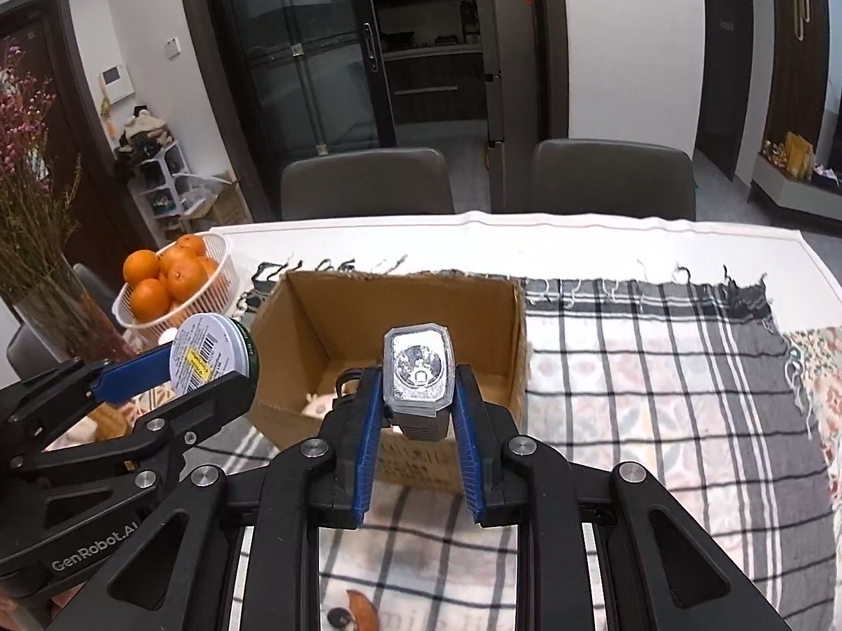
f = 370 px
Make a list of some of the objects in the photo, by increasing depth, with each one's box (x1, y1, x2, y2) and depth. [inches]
cardboard box: [248, 271, 527, 492], 15.9 in
orange fruit: [129, 278, 170, 322], 17.6 in
orange fruit: [167, 256, 208, 302], 18.8 in
orange fruit: [159, 244, 196, 277], 20.1 in
orange fruit: [123, 249, 160, 287], 20.8 in
white plastic basket: [112, 233, 239, 347], 21.1 in
orange fruit: [175, 234, 206, 257], 23.8 in
gray chair: [531, 139, 696, 220], 25.4 in
gray chair: [281, 147, 455, 220], 27.3 in
cardboard box: [208, 182, 251, 226], 65.6 in

